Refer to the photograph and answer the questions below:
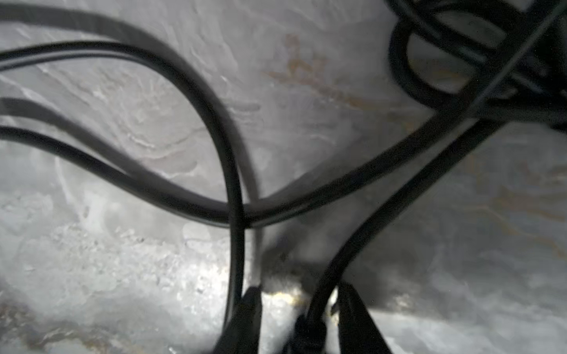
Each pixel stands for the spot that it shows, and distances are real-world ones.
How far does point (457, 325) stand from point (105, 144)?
5.63 inches

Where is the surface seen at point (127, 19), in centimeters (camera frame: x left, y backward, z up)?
(5.3, -9.0, 5.1)

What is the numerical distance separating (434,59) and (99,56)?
10.9 centimetres

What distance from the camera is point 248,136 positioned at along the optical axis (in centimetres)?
9.2

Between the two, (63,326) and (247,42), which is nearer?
(247,42)

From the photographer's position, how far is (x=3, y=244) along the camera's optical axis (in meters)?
0.130

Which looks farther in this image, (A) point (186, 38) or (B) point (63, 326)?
(B) point (63, 326)

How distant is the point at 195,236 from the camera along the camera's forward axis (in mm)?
107

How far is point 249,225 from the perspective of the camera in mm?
96

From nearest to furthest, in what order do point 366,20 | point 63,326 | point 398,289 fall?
point 366,20, point 398,289, point 63,326

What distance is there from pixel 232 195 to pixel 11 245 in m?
0.113

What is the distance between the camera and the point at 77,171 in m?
0.111

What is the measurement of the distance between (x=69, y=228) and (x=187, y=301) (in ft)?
0.189

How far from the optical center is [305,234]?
97 millimetres

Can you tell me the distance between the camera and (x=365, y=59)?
7.7 centimetres

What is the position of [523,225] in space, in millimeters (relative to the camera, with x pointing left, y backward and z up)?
(-76, -80, -14)

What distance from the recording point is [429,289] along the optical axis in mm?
92

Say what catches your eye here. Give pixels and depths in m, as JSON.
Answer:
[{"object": "black plug", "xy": [305, 345], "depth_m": 0.090}]
